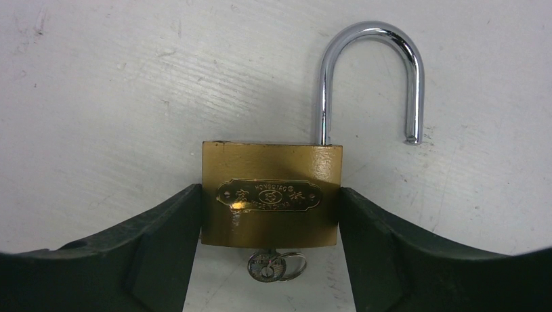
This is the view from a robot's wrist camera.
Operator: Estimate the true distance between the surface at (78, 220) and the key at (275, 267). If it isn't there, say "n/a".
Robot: 4.1 inches.
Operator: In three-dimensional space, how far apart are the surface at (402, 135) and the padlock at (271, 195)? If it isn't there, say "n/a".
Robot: 3.0 inches.
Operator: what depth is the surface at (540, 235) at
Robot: 6.6 inches.
